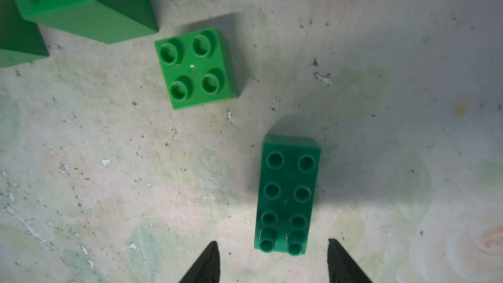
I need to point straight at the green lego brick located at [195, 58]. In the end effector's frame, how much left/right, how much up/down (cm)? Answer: Left: 3.7 cm and up: 8.0 cm
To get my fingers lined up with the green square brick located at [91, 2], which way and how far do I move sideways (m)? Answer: Left: 0.075 m
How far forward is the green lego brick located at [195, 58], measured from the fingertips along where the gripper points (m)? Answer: 0.036 m
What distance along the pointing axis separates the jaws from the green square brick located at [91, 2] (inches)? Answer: 1.2 in
